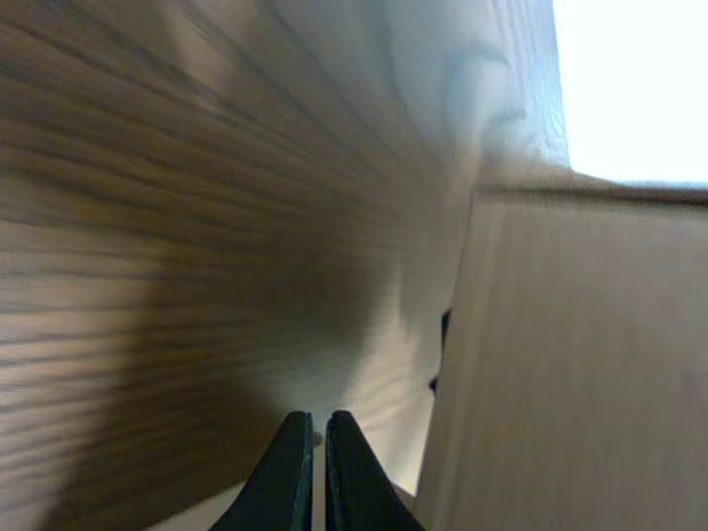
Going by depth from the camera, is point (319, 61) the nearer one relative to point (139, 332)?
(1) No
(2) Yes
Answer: 1
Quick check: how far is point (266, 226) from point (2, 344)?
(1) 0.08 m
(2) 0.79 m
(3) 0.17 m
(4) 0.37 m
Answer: 1
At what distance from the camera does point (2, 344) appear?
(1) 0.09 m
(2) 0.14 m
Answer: 1
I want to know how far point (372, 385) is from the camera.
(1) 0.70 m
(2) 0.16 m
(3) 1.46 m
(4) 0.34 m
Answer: 4
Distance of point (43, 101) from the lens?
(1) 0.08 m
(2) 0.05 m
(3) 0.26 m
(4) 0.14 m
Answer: 1
